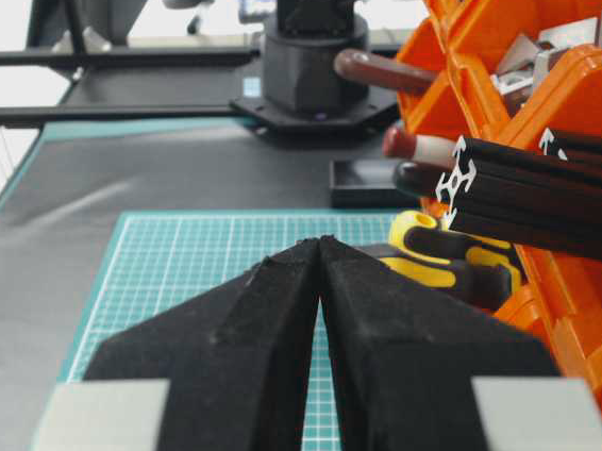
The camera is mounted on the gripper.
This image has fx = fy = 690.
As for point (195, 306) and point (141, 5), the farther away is point (141, 5).
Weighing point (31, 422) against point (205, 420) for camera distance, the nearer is point (205, 420).
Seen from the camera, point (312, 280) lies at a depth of 0.13 m.
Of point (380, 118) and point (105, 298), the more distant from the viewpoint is point (380, 118).
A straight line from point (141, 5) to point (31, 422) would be 0.76 m long.
